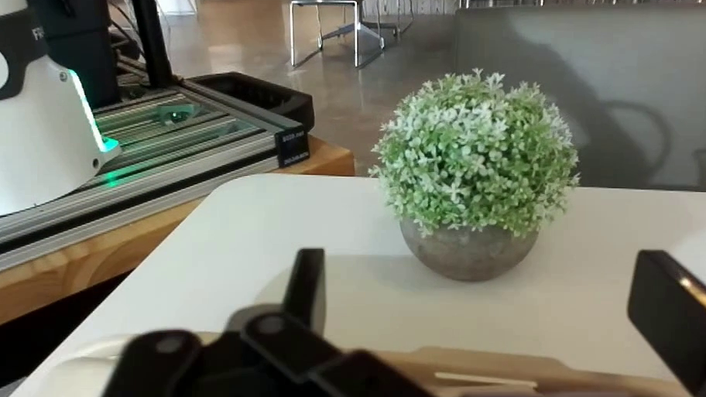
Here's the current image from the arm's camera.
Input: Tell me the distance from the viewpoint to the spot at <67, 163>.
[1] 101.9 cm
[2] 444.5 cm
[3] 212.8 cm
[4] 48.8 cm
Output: 4
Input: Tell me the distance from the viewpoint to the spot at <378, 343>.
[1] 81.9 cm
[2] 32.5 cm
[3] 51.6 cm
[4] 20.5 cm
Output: 2
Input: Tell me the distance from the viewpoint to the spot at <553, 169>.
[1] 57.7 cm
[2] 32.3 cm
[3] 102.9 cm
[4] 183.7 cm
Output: 2
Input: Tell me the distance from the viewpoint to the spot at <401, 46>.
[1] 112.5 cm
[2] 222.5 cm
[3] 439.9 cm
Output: 3
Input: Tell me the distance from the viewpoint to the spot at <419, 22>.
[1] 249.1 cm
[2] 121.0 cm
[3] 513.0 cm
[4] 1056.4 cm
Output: 3
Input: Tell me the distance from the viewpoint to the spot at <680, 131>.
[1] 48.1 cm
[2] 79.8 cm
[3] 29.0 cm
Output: 2
